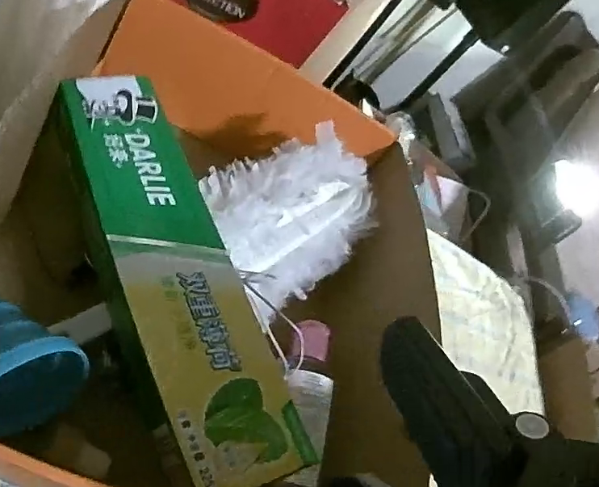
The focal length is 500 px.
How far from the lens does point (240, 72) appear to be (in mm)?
336

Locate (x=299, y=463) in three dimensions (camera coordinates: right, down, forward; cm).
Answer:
(0.4, 8.9, 19.0)

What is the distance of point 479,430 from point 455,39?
4.044 ft

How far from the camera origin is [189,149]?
36.5 centimetres

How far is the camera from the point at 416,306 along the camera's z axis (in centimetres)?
31.1

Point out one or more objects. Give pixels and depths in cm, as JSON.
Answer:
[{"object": "white feather duster", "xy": [287, 204], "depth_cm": 30.0}, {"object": "open cardboard box", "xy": [400, 245], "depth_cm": 34.8}]

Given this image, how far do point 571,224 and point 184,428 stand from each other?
863 millimetres

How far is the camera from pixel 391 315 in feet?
1.061

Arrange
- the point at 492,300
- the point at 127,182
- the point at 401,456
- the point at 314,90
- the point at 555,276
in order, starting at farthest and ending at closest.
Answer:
the point at 555,276 > the point at 492,300 > the point at 314,90 > the point at 401,456 > the point at 127,182

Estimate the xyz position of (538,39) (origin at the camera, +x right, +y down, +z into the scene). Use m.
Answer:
(0.650, -0.492, 1.115)

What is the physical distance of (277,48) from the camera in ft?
2.157

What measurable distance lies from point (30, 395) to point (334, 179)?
9.00 inches

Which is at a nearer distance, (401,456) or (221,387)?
(221,387)

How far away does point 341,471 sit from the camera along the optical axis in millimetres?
278

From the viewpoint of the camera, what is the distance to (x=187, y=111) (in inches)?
14.16

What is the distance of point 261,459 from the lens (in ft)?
0.598

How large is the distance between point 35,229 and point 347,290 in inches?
8.62

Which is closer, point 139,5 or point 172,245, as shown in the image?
point 172,245
